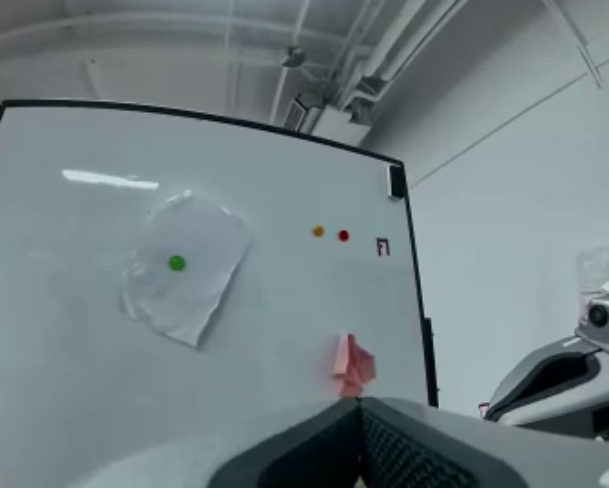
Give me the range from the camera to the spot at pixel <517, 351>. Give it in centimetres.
Approximately 115.7 centimetres
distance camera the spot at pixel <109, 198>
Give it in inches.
Approximately 22.0 inches
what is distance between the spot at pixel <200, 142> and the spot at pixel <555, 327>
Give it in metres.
Approximately 1.671 metres
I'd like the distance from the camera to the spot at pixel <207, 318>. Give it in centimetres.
Approximately 57.2 centimetres
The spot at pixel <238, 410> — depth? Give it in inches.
Approximately 21.9 inches
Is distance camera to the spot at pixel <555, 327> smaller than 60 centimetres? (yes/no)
No
